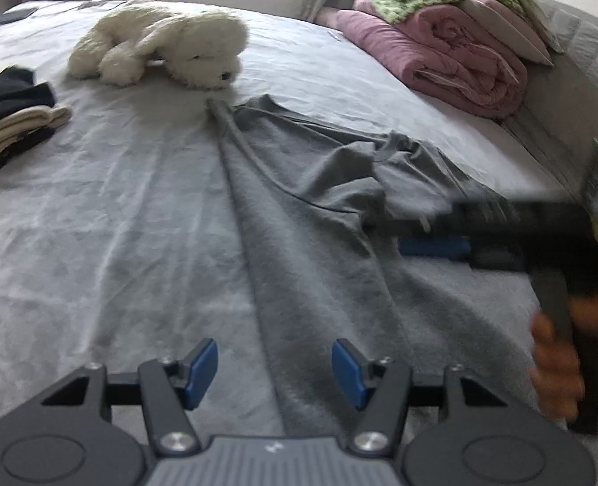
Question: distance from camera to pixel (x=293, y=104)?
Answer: 45.3 centimeters.

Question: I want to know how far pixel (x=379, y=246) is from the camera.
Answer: 27.9 centimeters.

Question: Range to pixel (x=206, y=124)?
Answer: 34.5 centimeters.

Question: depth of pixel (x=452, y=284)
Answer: 27.9 centimeters.

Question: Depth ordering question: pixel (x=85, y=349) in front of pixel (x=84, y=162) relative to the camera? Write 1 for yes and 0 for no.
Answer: 1

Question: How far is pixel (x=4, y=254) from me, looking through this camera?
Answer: 16.2 centimeters.

